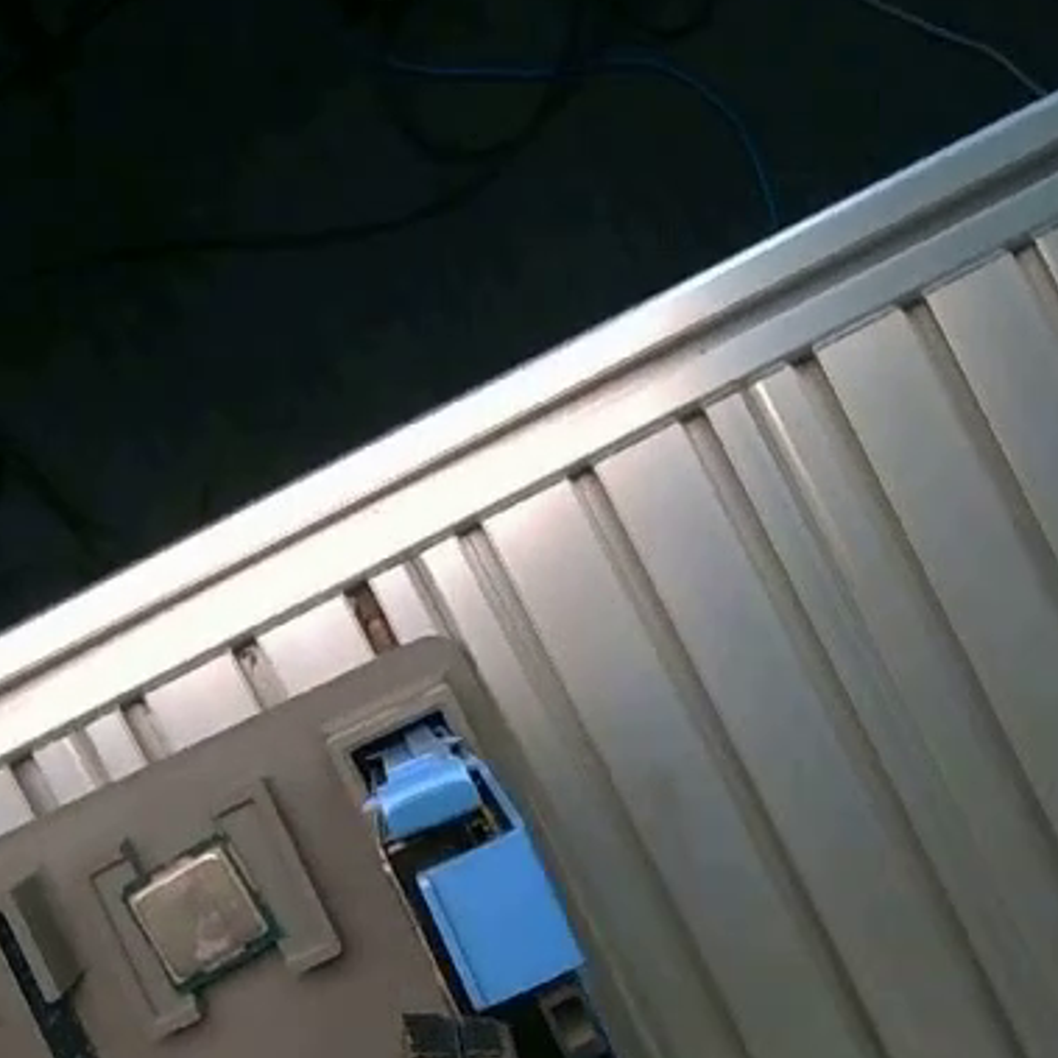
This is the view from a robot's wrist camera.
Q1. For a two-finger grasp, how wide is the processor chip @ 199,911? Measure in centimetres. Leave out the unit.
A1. 3.4

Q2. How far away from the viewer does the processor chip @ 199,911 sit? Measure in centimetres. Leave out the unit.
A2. 32.9

